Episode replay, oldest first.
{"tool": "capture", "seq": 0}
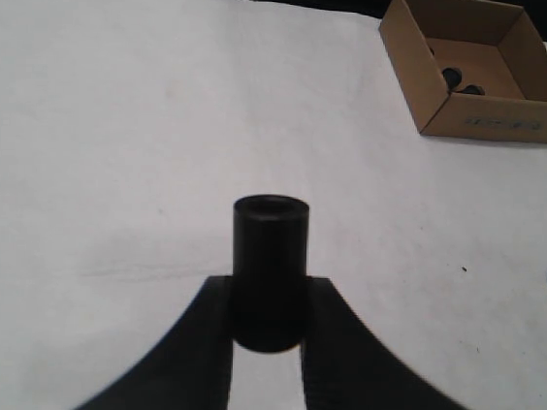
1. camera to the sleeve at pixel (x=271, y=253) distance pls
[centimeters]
10.9 centimetres
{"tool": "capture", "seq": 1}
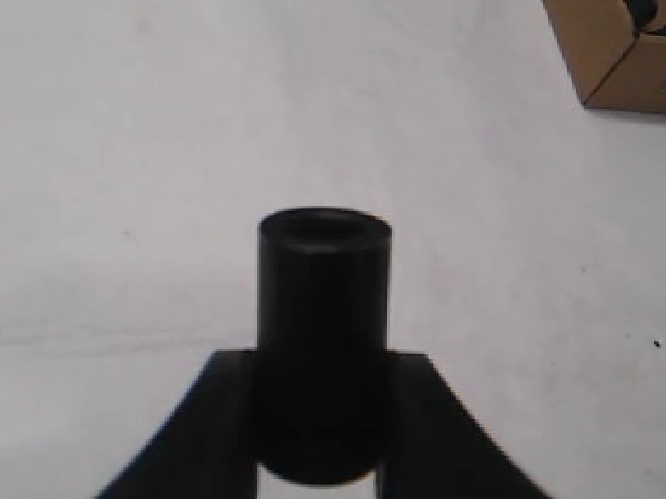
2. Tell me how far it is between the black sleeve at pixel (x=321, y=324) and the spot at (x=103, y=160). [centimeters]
23.9 centimetres
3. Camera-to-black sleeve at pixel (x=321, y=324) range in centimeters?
10.9 centimetres
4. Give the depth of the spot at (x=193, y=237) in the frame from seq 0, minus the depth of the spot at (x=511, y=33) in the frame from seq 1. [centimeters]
-12.8 centimetres
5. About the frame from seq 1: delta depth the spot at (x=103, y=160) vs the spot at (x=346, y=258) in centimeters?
21.9 centimetres
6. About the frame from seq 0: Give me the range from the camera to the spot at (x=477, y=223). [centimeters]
38.4 centimetres
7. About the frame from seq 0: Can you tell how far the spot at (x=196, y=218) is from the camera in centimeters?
31.8 centimetres
